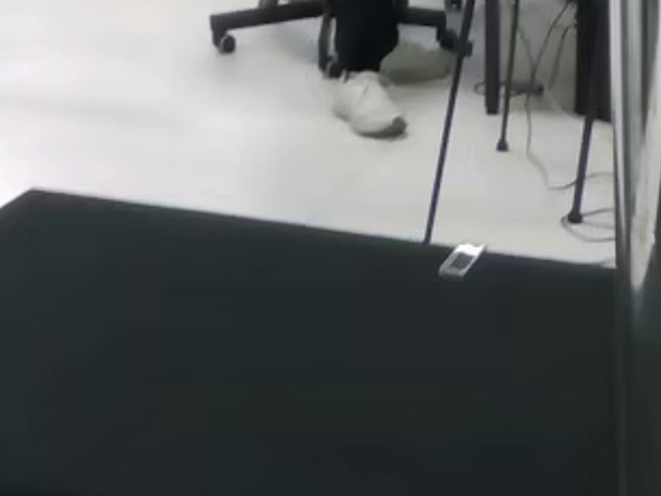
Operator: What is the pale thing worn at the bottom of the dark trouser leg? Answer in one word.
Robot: Shoe
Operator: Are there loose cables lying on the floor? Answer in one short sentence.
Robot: Yes, there are thin cables on the floor at the right.
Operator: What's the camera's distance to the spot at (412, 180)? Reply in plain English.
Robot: The distance between the lens and the spot at (412, 180) is 2.9 m.
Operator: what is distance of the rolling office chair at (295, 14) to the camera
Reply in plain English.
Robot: The photo places the rolling office chair at (295, 14) at a depth of 3.8 m.
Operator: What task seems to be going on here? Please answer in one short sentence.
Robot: It isn't clear, but the camera seems to be looking over a dark surface with a small silvery object near its edge.
